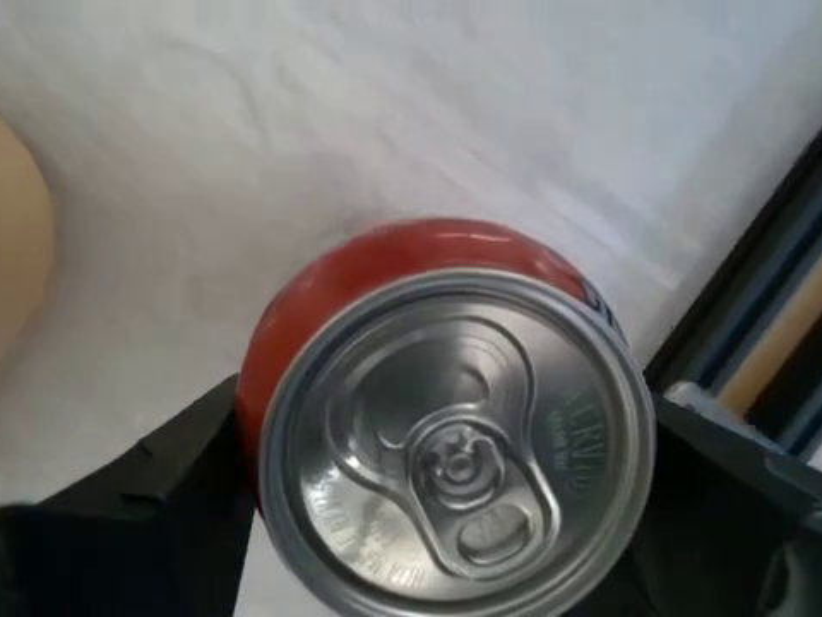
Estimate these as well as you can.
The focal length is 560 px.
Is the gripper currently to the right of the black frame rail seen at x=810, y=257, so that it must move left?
no
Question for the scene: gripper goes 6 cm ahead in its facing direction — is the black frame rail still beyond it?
yes
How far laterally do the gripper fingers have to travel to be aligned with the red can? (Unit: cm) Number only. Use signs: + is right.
-0.3
